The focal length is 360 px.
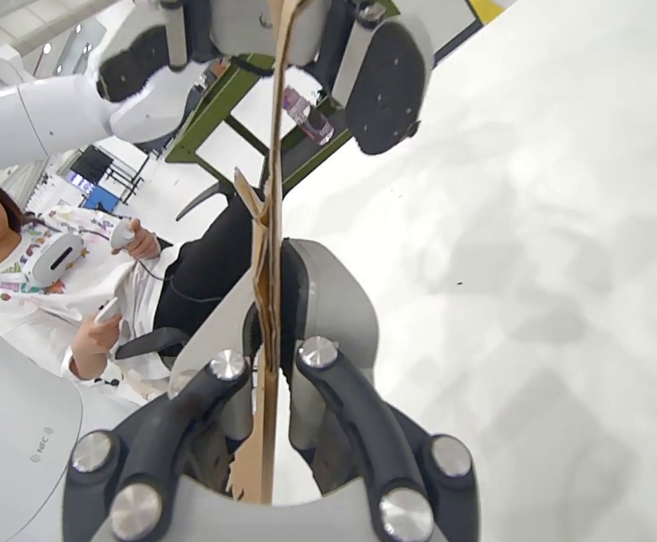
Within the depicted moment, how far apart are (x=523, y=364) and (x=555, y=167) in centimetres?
18.1

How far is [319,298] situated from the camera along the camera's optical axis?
0.10 metres

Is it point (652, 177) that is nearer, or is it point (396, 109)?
point (396, 109)

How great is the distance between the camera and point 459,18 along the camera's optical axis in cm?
113.9

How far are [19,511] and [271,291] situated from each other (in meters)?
0.47

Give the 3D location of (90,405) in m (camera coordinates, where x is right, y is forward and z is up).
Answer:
(-0.318, 0.445, -0.180)

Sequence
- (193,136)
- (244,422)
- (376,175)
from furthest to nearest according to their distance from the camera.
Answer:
1. (193,136)
2. (376,175)
3. (244,422)

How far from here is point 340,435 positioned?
0.08 m

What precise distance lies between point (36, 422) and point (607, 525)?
0.52 m

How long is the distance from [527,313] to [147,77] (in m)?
0.30

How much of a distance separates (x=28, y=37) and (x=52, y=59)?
64.8cm

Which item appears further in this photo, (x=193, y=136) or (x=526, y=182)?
(x=193, y=136)

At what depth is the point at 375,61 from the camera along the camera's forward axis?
6.17 inches

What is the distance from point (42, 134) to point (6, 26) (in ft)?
20.36

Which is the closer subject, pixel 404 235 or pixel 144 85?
pixel 144 85

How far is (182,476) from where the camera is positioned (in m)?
0.06

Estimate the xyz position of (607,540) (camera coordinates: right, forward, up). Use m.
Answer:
(0.152, 0.197, -0.146)

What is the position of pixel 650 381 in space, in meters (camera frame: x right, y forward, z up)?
(0.190, 0.219, -0.065)

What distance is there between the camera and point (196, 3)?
0.496ft

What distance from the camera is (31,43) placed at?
4.26m

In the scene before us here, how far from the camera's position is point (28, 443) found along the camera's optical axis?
35.4 cm

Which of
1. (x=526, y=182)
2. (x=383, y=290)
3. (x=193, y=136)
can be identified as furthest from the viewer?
(x=193, y=136)

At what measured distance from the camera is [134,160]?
16.416ft
